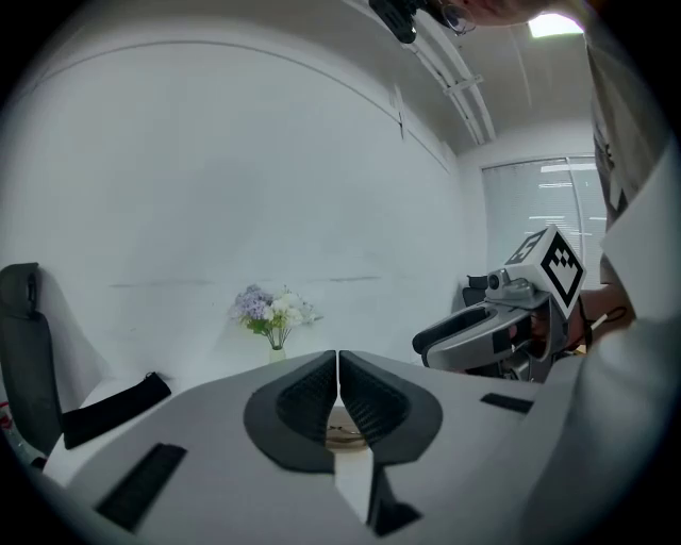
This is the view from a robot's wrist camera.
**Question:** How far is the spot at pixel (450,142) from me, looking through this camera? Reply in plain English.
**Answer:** The spot at pixel (450,142) lies at roughly 145.6 centimeters from the camera.

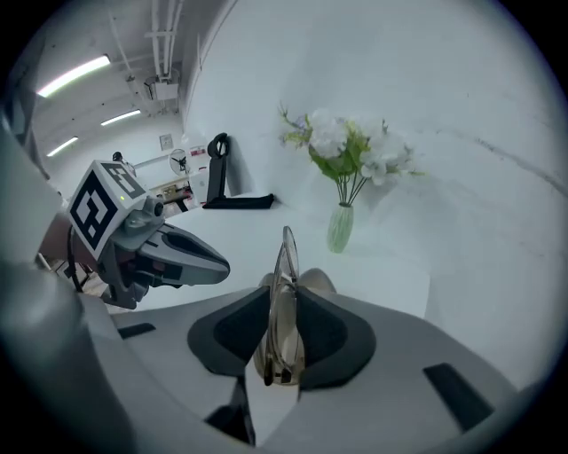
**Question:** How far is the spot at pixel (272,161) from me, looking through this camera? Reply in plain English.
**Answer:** The spot at pixel (272,161) lies at roughly 55.0 centimeters from the camera.

